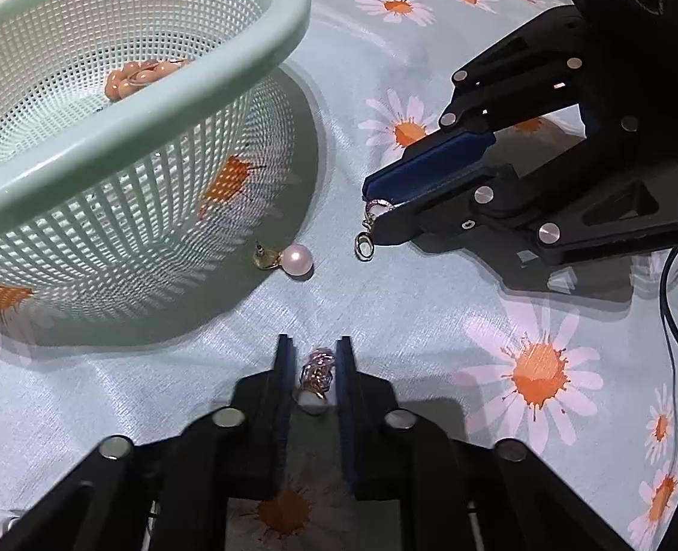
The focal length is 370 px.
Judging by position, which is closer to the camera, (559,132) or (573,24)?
(573,24)

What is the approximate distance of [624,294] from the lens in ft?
0.46

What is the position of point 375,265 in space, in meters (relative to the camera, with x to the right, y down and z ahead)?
(0.014, -0.004, 0.140)

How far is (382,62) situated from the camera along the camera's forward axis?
19.7 cm

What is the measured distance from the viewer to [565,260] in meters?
0.10

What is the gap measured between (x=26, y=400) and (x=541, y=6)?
1.671 feet

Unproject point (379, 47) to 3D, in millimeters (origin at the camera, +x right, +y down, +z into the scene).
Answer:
(29, -145, 202)

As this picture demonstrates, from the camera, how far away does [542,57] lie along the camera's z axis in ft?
0.40

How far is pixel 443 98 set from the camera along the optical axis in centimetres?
19.3

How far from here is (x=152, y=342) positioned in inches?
4.39

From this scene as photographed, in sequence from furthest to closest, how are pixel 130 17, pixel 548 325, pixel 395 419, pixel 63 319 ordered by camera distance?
pixel 130 17 → pixel 548 325 → pixel 63 319 → pixel 395 419

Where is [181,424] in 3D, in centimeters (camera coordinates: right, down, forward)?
(-4.7, 4.7, 10.0)

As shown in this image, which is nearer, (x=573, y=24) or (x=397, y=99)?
(x=573, y=24)

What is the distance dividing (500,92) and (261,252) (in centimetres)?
12.0

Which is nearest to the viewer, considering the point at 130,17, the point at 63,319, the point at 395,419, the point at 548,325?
the point at 395,419

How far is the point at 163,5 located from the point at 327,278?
7.11 inches

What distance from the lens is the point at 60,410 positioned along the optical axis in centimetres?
9.4

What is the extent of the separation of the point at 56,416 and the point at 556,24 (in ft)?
0.84

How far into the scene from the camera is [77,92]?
16.2 cm

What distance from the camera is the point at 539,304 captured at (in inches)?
5.27

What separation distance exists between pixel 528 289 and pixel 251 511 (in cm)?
12.9

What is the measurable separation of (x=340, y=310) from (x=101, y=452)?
0.294 ft
